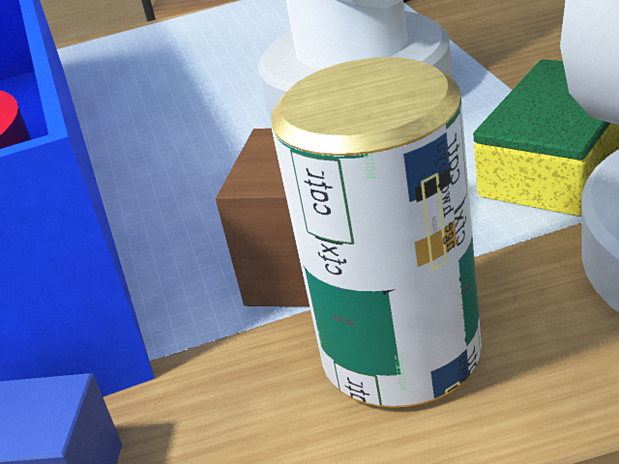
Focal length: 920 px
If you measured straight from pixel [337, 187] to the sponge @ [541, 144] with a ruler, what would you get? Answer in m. It comes to 0.165 metres.
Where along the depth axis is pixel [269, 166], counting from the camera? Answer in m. Somewhere near 0.407 metres.
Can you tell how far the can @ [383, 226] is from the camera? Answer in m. 0.305 metres, roughly.
